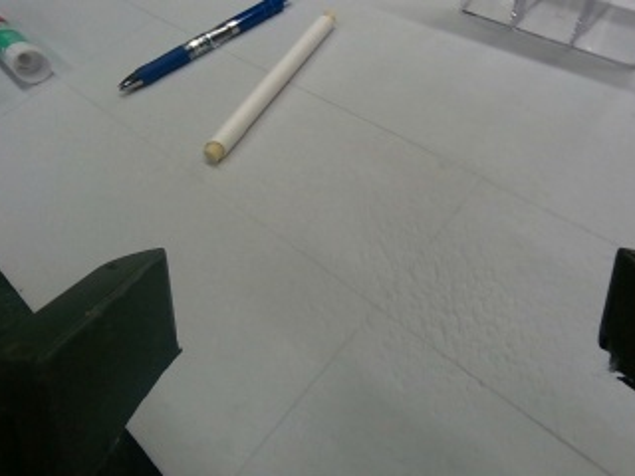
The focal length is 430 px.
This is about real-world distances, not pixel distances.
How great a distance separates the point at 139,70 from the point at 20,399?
0.990 ft

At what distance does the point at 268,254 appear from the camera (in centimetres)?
22.3

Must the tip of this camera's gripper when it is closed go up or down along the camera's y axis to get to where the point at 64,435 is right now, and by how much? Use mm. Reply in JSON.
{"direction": "down", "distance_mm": 20}

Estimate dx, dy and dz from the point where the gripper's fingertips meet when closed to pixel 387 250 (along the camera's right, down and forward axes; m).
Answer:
(0.019, 0.000, 0.101)

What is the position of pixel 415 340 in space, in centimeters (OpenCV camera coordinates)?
(4.3, 4.5, 18.7)

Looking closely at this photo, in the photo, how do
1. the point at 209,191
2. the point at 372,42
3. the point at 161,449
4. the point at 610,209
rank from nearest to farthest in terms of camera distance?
the point at 161,449 → the point at 610,209 → the point at 209,191 → the point at 372,42

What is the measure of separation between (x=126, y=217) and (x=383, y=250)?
5.84 inches

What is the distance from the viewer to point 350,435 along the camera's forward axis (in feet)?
0.56

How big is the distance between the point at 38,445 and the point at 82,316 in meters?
0.02

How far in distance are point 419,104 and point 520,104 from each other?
0.06 metres

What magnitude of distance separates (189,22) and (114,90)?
8.7 cm

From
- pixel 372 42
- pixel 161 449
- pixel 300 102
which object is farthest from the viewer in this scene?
pixel 372 42

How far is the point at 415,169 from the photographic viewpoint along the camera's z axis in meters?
0.24

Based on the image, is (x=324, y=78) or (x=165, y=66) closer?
(x=324, y=78)

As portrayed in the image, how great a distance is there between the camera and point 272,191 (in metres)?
0.24

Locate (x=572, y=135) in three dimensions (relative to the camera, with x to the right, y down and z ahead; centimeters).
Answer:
(14.2, -5.7, 23.0)

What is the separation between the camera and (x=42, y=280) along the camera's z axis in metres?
0.24

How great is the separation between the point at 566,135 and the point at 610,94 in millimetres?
45

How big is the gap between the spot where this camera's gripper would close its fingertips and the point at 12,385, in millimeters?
78

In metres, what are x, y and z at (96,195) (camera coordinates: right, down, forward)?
(-0.132, -0.026, 0.266)

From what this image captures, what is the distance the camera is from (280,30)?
0.33 m

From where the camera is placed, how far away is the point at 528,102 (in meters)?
0.25

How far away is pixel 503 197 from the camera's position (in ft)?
0.71

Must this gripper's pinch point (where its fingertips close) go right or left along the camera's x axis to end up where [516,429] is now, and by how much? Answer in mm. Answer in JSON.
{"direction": "right", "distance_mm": 61}

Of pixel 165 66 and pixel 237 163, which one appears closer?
pixel 237 163

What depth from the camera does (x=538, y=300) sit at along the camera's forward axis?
0.19 meters

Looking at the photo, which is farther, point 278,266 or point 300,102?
point 300,102
